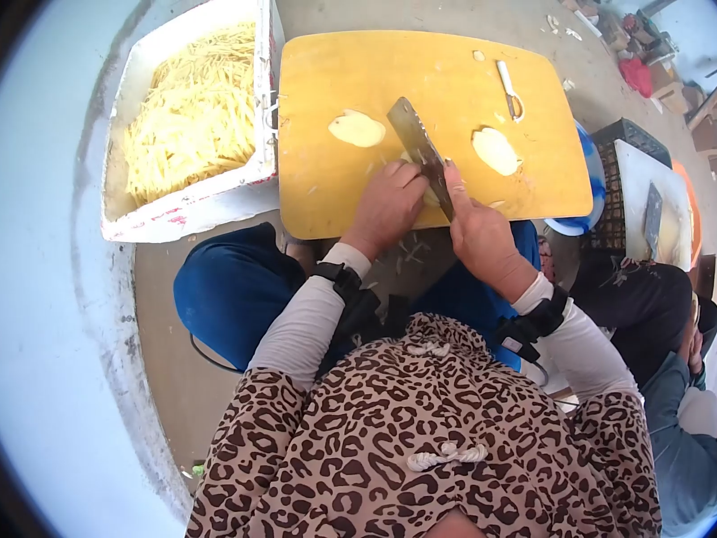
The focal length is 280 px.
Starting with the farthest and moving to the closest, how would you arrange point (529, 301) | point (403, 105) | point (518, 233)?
point (518, 233)
point (403, 105)
point (529, 301)

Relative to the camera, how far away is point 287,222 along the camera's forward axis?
1.293ft

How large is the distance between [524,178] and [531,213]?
6.2 cm

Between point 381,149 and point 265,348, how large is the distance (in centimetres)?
31.6

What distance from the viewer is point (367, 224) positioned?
34.7 centimetres

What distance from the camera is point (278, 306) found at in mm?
302

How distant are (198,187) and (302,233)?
207 millimetres

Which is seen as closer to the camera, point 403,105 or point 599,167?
point 403,105

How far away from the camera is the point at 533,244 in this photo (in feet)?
1.436

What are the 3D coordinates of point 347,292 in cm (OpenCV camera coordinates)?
(-1.3, 2.7, 32.6)

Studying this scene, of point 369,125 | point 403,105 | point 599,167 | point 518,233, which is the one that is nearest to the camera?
point 403,105

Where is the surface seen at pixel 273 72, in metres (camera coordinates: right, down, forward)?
(-0.171, -0.371, 0.409)

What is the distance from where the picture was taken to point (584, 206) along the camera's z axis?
404mm

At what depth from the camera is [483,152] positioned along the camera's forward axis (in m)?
0.390

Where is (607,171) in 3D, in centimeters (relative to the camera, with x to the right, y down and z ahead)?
(72.7, -28.8, 52.3)

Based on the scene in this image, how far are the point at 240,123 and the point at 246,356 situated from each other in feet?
1.351

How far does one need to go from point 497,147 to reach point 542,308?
0.283 metres

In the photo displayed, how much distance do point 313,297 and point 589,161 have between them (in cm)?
85.6

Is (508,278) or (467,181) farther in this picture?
(467,181)

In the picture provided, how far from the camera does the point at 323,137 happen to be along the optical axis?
0.387 meters

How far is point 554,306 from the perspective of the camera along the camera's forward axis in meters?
0.243

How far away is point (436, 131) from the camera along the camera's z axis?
0.392m

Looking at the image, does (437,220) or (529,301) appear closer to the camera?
(529,301)
